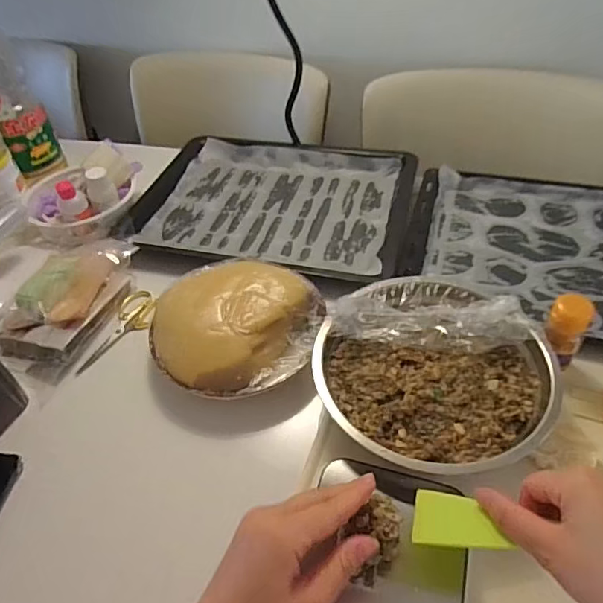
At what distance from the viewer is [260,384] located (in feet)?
1.595

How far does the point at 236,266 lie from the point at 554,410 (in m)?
0.354

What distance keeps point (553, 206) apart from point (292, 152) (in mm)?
405

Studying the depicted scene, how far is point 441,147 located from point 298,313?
53.0 cm

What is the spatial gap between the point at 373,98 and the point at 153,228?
460 mm

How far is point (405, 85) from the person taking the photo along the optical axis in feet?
2.831

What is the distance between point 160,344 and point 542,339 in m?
0.376

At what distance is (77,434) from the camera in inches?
20.00

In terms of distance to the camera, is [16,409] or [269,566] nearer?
[269,566]

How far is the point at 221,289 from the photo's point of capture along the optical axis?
1.757ft

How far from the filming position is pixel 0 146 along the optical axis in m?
0.659

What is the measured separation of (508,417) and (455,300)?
129 millimetres

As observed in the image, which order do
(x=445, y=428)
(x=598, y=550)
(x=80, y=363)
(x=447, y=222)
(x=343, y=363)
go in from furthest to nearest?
(x=447, y=222)
(x=80, y=363)
(x=343, y=363)
(x=445, y=428)
(x=598, y=550)

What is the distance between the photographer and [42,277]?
569 millimetres

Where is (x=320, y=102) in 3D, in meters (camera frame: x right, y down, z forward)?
(0.034, -0.353, 0.873)

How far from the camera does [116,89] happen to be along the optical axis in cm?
107.6

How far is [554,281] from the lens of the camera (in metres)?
0.603

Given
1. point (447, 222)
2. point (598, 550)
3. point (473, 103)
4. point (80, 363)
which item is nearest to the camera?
point (598, 550)

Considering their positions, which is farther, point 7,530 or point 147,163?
point 147,163

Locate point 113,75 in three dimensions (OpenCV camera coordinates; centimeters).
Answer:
(-40.5, -48.7, 106.1)

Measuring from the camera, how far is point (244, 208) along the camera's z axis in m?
0.742

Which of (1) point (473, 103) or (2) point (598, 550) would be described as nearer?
(2) point (598, 550)

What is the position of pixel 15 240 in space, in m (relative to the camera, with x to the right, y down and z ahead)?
(-0.404, -0.086, 0.694)
